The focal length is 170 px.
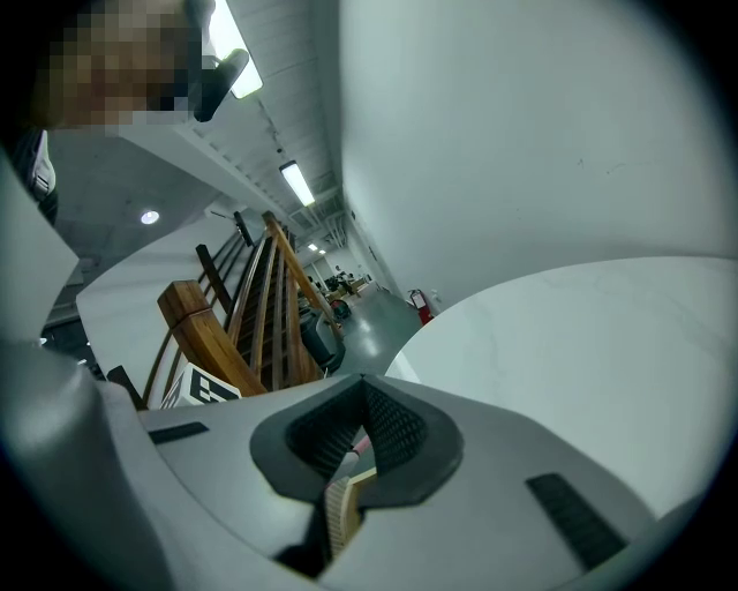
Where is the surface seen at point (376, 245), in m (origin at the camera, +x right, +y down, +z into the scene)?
(0.128, -0.727, 2.661)

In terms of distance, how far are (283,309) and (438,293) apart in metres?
1.593

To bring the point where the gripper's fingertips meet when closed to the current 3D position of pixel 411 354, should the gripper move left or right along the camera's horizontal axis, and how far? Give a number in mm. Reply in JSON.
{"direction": "right", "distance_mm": 102}

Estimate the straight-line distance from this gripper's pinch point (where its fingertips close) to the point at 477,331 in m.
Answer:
0.310

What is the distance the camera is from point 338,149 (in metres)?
1.656

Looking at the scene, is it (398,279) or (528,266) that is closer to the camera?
(528,266)

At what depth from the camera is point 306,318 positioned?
6.452 feet

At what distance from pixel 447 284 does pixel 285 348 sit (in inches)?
57.54

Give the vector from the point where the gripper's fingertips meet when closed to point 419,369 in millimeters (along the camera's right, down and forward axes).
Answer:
(106, 99, 208)

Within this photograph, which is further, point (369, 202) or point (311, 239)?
point (311, 239)

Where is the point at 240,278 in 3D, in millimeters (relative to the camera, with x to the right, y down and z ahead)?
(-2643, -271, 3132)

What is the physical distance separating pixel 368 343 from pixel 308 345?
0.853 m

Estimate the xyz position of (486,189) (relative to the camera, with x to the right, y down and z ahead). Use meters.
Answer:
(0.415, -0.360, 0.494)

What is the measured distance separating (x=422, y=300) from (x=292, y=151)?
2301 millimetres

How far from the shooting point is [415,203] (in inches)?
39.19

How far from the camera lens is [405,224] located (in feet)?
4.300

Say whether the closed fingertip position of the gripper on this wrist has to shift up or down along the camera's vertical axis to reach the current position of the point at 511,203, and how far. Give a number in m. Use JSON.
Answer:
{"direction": "up", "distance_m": 0.336}

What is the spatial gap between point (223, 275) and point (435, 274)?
3493 millimetres

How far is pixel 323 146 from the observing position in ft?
5.991

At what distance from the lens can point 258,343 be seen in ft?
3.096

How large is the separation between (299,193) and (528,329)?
2.684 m

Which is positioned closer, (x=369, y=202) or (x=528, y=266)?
(x=528, y=266)

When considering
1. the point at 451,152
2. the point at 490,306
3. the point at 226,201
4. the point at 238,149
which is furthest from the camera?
the point at 226,201

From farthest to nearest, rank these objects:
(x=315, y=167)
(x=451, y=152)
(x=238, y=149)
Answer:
(x=315, y=167) → (x=238, y=149) → (x=451, y=152)

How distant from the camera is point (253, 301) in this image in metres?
1.217

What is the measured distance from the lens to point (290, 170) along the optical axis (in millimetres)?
1570

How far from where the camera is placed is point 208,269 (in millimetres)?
2299
